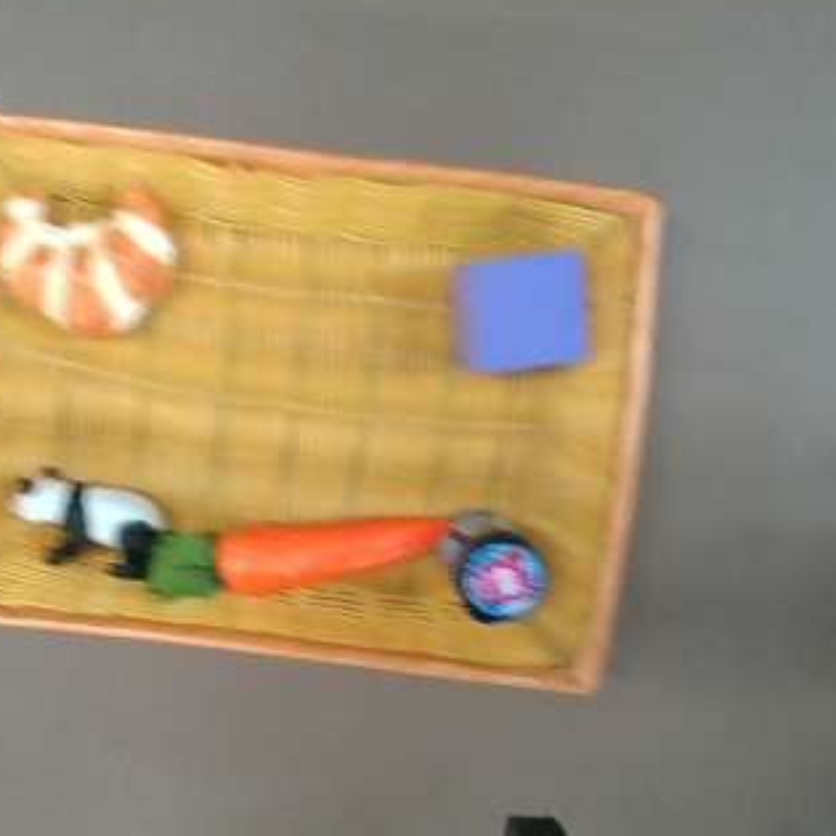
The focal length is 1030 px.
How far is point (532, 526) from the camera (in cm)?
62.9
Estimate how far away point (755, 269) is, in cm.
62.2
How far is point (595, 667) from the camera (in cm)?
58.6
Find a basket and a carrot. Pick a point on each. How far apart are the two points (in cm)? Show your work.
Basket: at (290, 386), depth ≈ 63.1 cm
Carrot: at (277, 556), depth ≈ 61.7 cm
Difference in the image plane ≈ 10.3 cm
Depth difference = 63.1 - 61.7 = 1.4 cm
Straight-line distance = sqrt(difference in the image plane^2 + depth difference^2) = sqrt(10.3^2 + 1.4^2) = 10.4 cm
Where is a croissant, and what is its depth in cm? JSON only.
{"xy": [94, 277], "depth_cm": 57.6}
